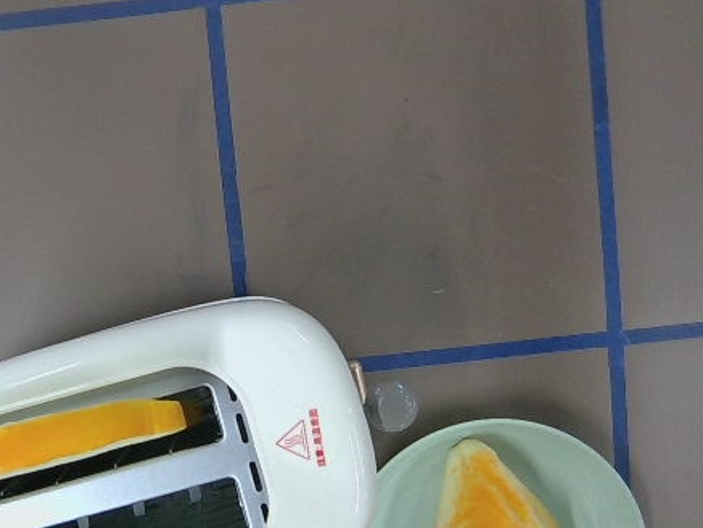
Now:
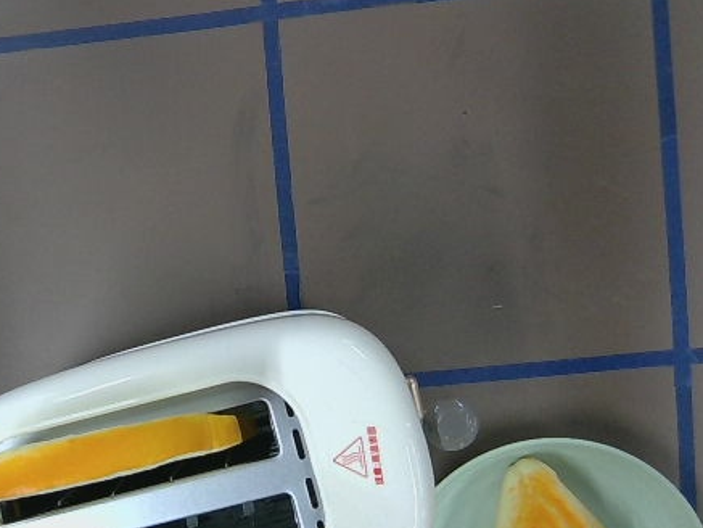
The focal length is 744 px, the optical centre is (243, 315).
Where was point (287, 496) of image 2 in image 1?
[232, 481]
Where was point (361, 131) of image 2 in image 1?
[304, 118]
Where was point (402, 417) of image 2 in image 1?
[345, 402]
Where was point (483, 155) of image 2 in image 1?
[424, 142]
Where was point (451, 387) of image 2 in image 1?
[394, 371]
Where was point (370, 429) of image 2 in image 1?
[312, 411]
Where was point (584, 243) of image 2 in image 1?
[522, 229]
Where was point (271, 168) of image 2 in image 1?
[215, 155]
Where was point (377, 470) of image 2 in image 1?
[319, 452]
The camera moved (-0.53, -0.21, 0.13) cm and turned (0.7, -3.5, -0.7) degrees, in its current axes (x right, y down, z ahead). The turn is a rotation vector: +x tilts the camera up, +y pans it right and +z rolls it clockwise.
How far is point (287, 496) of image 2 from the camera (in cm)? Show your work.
Same point in image 1: (232, 481)
Lens distortion: small
Corrected for the turn = (232, 481) rotated by (-0.7, 3.5, 0.7) degrees = (275, 491)
Disparity in x = 275 - 287 = -12 px
Pixels from centre = 275 - 243 = 32 px
Depth = (focal length · move right - pixels from centre · move ahead) / disparity = (744 · (-0.53) - 32 · 0.13) / (-12) = (-394.32 - 4.16) / (-12) = -398.48 / (-12) = 33.2 cm
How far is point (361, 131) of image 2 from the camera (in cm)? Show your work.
Same point in image 1: (304, 118)
Lens distortion: small
Corrected for the turn = (304, 118) rotated by (-0.7, 3.5, 0.7) degrees = (352, 127)
Disparity in x = 352 - 361 = -9 px, too small to triangulate
Depth ≈ 46.7 cm
